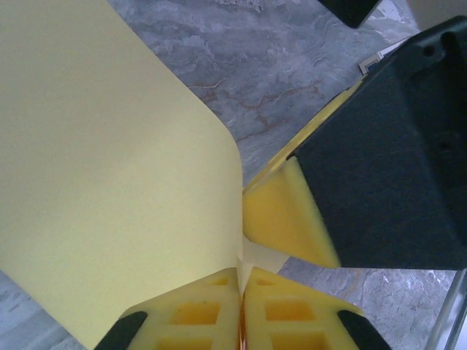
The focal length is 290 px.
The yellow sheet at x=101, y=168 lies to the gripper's left.
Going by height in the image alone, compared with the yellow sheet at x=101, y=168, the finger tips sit lower.
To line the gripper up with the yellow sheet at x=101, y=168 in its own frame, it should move 6.1 cm left and 2.1 cm up.
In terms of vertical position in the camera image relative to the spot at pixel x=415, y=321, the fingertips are further up.
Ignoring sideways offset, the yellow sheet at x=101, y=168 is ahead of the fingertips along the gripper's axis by 4.4 cm.
